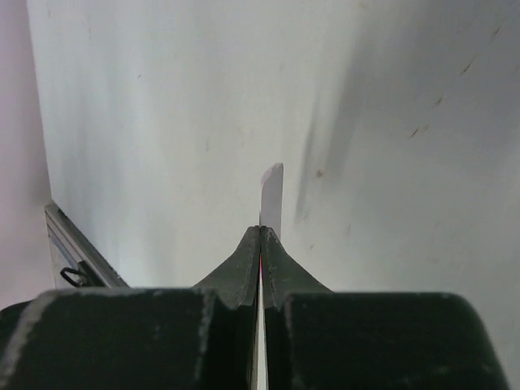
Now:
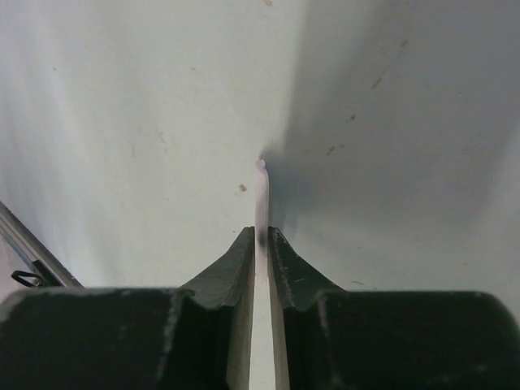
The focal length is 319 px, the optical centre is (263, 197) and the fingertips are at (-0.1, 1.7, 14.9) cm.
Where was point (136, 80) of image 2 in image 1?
[223, 79]
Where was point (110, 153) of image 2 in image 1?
[183, 150]
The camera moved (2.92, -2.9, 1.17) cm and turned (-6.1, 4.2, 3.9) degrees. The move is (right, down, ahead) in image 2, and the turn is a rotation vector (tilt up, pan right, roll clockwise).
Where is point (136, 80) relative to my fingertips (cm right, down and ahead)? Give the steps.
Match in image 1: (223, 79)
Lens distortion: small
Corrected for the turn = (223, 79) rotated by (6.1, -4.2, -3.9) degrees = (187, 41)
Shift in x = 187 - 136 = 51 px
Pixels from centre = 187 - 263 = -76 px
Depth = (focal length * move right - pixels from centre * move ahead) / shift = (319 * 2.92 - (-76) * 1.17) / 51 = (931.48 - (-88.92)) / 51 = 1020.4 / 51 = 20.0 cm
Right of the camera ~ -8.1 cm
Down from the camera ~ -7.4 cm
From the fingertips = (right, down, depth) - fingertips = (-8.1, -7.4, 20.0) - (-0.1, 1.7, 14.9) = (-8.0, -9.1, 5.1) cm
Between the fingers? no
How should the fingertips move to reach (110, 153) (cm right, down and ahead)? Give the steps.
Match in image 1: (183, 150)
Lens distortion: small
Corrected for the turn = (183, 150) rotated by (6.1, -4.2, -3.9) degrees = (151, 120)
Shift in x = 151 - 110 = 41 px
Pixels from centre = 151 - 263 = -112 px
Depth = (focal length * move right - pixels from centre * move ahead) / shift = (319 * 2.92 - (-112) * 1.17) / 41 = (931.48 - (-131.04)) / 41 = 1062.52 / 41 = 25.9 cm
Right of the camera = (x - centre x) * depth / focal length = (110 - 263) * 25.9 / 319 = -12.4 cm
Down from the camera = (y - centre y) * depth / focal length = (153 - 197) * 25.9 / 319 = -3.6 cm
From the fingertips = (right, down, depth) - fingertips = (-12.4, -3.6, 25.9) - (-0.1, 1.7, 14.9) = (-12.3, -5.3, 11.0) cm
Between the fingers? no
